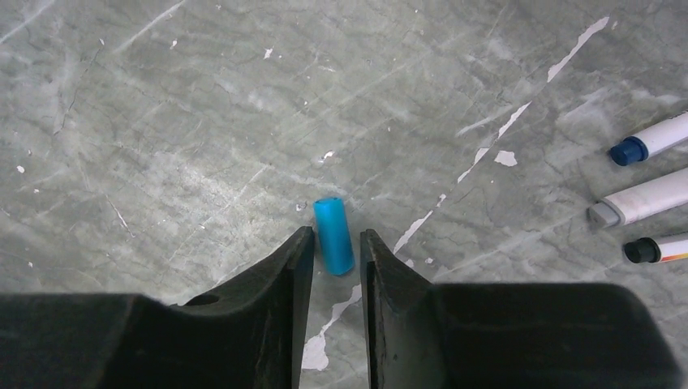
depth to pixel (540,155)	14.3 cm.
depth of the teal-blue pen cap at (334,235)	14.5 cm.
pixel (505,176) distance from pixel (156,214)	15.1 cm.
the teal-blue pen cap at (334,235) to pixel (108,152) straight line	10.3 cm.
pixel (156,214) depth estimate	15.4 cm.
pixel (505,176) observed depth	14.6 cm.
